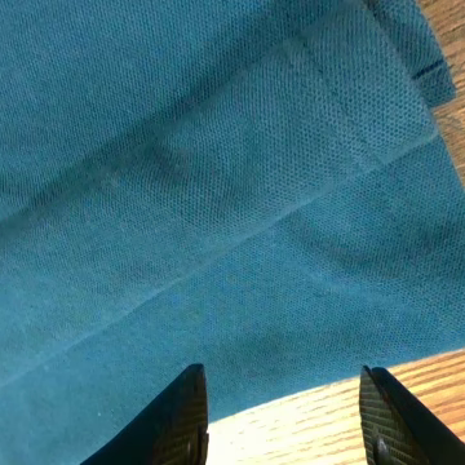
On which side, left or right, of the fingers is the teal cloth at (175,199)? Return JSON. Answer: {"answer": "left"}
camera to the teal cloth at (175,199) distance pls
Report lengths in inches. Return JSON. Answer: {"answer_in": 6}
